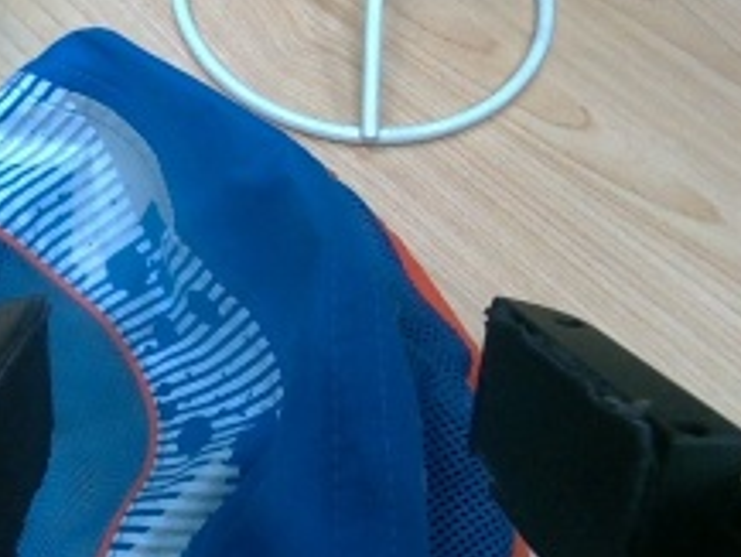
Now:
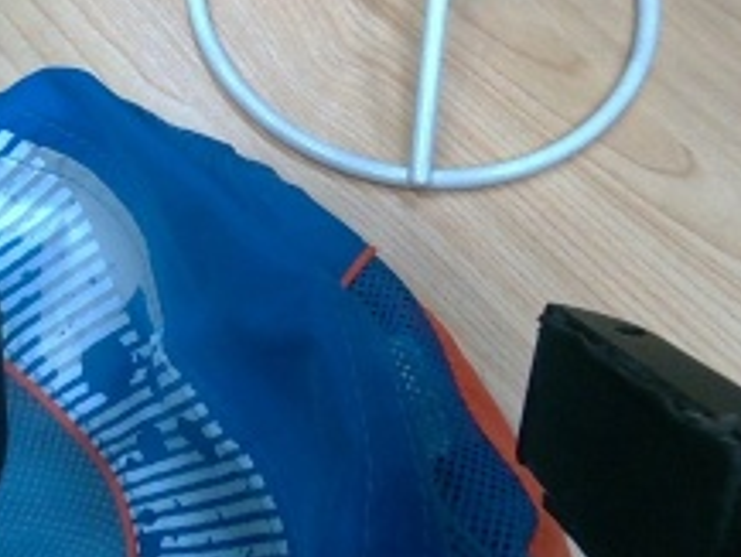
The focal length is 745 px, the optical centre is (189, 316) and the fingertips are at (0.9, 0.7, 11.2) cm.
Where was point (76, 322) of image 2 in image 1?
[101, 236]
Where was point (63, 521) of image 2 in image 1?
[94, 397]
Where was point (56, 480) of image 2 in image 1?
[86, 363]
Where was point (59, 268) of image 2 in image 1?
[87, 192]
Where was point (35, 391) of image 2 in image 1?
[70, 290]
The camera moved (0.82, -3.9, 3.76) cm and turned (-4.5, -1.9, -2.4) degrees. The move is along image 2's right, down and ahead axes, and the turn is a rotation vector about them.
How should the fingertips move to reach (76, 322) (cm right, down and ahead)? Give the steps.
In image 1: (101, 236)
Lens distortion: small
Corrected for the turn = (101, 236) rotated by (4.5, 1.9, 2.4) degrees = (130, 173)
Shift in y = 173 − 322 = -149 px
Pixels from centre = 173 − 316 = -143 px
Depth = (focal length × move down − pixels from centre × move ahead) / shift = (745 × (-3.9) − (-143) × 3.76) / (-149) = (-2905.5 − (-537.68)) / (-149) = -2367.82 / (-149) = 15.9 cm
Right of the camera = (x − centre x) × depth / focal length = (76 − 189) × 15.9 / 745 = -2.4 cm
Down from the camera = (y − centre y) × depth / focal length = (322 − 316) × 15.9 / 745 = 0.1 cm
From the fingertips = (right, down, depth) − fingertips = (-2.4, 0.1, 15.9) − (0.9, 0.7, 11.2) = (-3.3, -0.6, 4.7) cm
Between the fingers? no
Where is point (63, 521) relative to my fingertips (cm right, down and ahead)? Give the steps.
In image 1: (94, 397)
Lens distortion: small
Corrected for the turn = (94, 397) rotated by (4.5, 1.9, 2.4) degrees = (117, 335)
Shift in y = 335 − 521 = -186 px
Pixels from centre = 335 − 316 = 19 px
Depth = (focal length × move down − pixels from centre × move ahead) / shift = (745 × (-3.9) − 19 × 3.76) / (-186) = (-2905.5 − 71.44) / (-186) = -2976.94 / (-186) = 16.0 cm
Right of the camera = (x − centre x) × depth / focal length = (63 − 189) × 16.0 / 745 = -2.7 cm
Down from the camera = (y − centre y) × depth / focal length = (521 − 316) × 16.0 / 745 = 4.4 cm
From the fingertips = (right, down, depth) − fingertips = (-2.7, 4.4, 16.0) − (0.9, 0.7, 11.2) = (-3.6, 3.7, 4.8) cm
Between the fingers? no
